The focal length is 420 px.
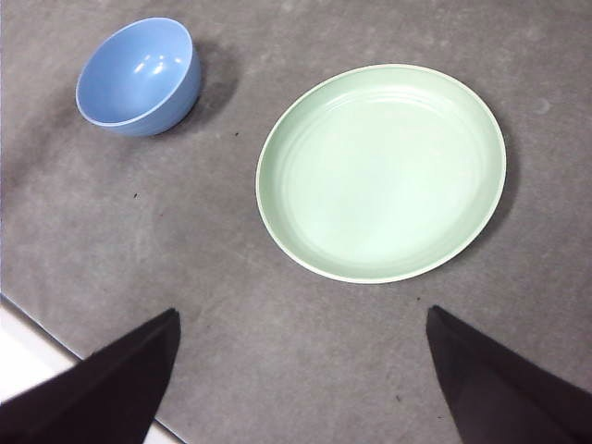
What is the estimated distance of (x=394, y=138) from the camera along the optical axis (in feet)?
1.198

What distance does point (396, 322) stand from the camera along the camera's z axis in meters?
0.312

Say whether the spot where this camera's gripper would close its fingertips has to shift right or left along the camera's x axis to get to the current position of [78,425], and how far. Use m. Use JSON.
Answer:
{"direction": "left", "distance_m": 0.042}

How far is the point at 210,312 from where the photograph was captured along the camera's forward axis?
0.358 m

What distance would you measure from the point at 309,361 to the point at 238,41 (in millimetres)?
361

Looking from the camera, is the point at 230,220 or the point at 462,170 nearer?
the point at 462,170

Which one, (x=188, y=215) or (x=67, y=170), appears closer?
(x=188, y=215)

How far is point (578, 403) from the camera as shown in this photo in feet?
0.238

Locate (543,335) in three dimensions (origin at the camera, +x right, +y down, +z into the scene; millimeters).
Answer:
(161, 77, 282)

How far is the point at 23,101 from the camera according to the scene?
548mm

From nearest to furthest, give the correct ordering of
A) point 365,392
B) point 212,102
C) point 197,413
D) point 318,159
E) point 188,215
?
point 365,392
point 197,413
point 318,159
point 188,215
point 212,102

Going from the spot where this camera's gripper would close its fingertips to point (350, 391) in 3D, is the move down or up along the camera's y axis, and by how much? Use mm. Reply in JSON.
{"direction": "down", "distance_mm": 94}

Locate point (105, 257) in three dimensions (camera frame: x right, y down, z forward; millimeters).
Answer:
(-194, 36, 411)

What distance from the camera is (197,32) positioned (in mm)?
505

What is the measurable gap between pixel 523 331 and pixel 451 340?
22.0cm

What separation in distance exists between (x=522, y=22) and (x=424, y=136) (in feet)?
0.484

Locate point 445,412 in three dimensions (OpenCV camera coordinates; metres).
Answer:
(0.095, 0.128, 0.281)

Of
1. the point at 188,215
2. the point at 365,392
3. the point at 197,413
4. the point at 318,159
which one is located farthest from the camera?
the point at 188,215

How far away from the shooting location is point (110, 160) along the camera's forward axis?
46.2 centimetres

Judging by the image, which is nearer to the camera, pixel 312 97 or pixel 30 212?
pixel 312 97

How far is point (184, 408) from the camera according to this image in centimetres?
33.1

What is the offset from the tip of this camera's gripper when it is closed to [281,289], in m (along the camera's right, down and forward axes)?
(-0.019, 0.028, 0.224)

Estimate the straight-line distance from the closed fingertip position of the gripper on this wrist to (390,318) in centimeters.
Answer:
20.6

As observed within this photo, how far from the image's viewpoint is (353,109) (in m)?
0.386

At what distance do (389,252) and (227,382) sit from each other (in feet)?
0.538

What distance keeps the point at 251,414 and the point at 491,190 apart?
0.245 m

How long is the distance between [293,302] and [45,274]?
26.7 cm
